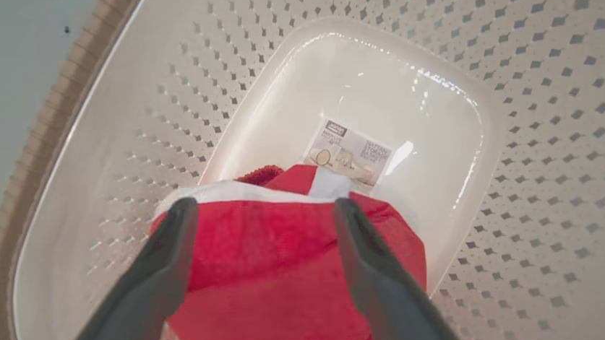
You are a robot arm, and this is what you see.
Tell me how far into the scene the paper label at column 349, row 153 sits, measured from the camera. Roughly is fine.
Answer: Maybe 0.28 m.
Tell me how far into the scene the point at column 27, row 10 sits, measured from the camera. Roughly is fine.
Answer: Maybe 0.31 m.
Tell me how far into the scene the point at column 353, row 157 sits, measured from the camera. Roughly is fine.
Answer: Maybe 0.28 m.
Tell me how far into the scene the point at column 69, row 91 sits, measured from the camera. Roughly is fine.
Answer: Maybe 0.14 m.
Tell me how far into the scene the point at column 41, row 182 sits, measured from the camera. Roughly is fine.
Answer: Maybe 0.15 m.
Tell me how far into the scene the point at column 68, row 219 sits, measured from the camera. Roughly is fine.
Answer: Maybe 0.17 m.
